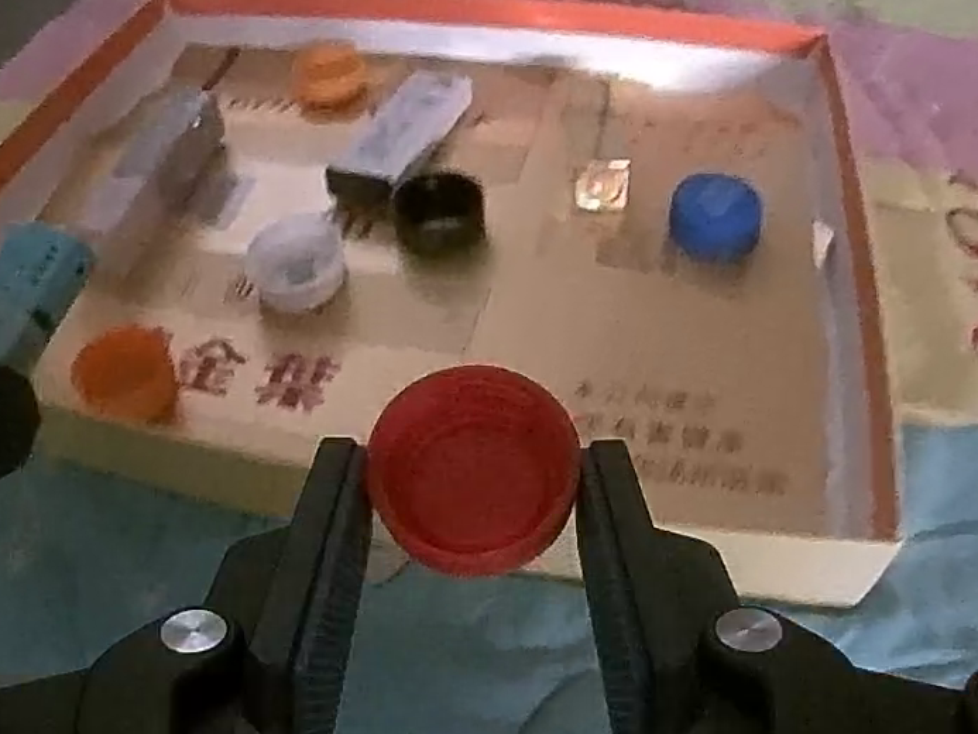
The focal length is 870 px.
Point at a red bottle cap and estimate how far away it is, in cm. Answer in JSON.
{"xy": [476, 459], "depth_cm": 12.0}
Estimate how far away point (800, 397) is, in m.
0.229
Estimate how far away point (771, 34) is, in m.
0.328
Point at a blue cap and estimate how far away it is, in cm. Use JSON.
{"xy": [710, 211], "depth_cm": 26.5}
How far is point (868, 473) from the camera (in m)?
0.190
